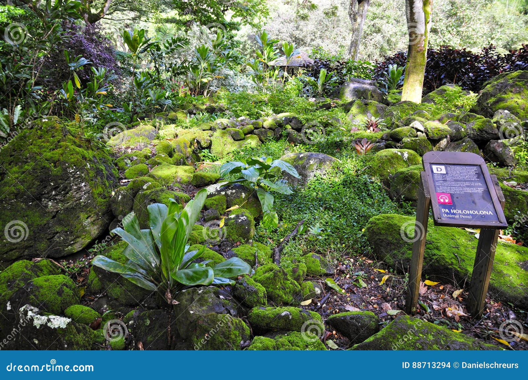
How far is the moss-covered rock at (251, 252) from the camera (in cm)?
309.6
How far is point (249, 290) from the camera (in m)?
2.451
